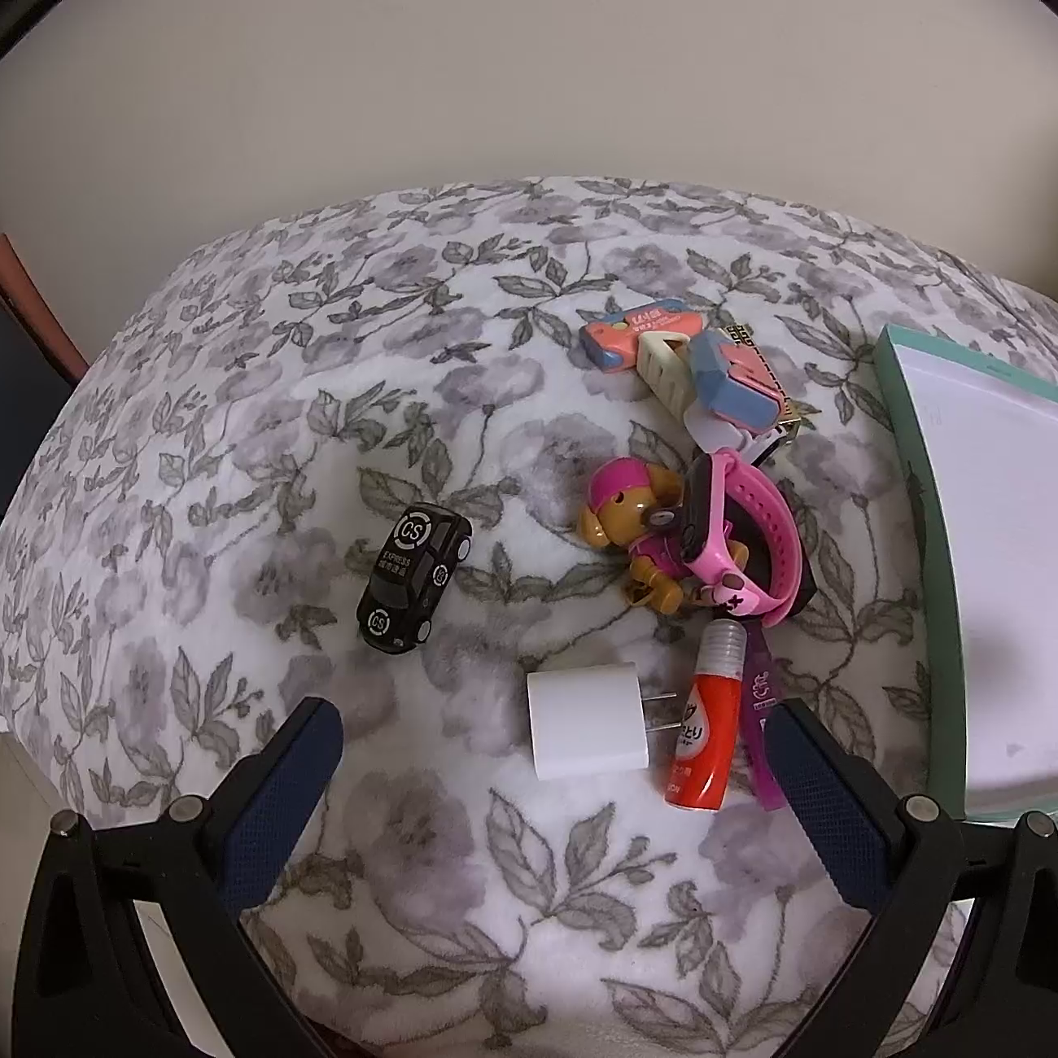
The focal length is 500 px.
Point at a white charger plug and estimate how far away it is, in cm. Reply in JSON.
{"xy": [589, 721], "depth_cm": 17.4}
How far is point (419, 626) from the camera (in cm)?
21.5
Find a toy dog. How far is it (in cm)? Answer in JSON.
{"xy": [634, 522], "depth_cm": 20.2}
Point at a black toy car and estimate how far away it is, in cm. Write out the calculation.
Pixel: (414, 579)
Edge pixels: (376, 649), (445, 509)
Span in pixels = √((445 − 376)² + (649 − 509)²) = 156 px
Physical span ≈ 7.0 cm
Distance = focal length × physical span ÷ span in pixels = 500 × 7.0 ÷ 156 = 22.4 cm
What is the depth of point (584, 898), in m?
0.167
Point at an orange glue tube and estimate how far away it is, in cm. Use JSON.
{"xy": [705, 733], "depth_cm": 17.0}
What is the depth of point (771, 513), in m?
0.184
